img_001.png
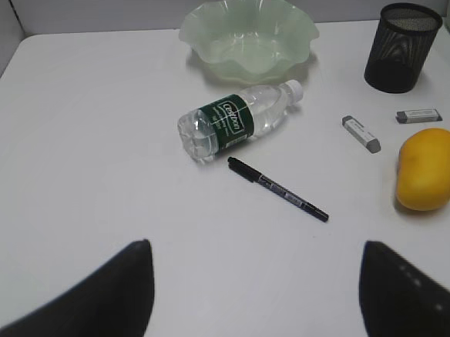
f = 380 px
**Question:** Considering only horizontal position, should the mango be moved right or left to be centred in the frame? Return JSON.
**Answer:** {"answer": "left"}

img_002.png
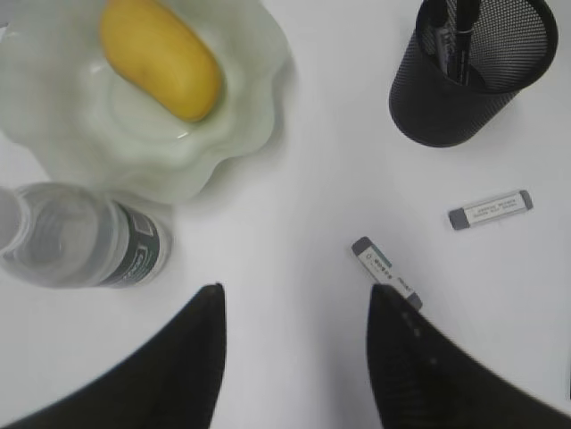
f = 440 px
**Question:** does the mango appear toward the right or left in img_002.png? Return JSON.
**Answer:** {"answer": "left"}

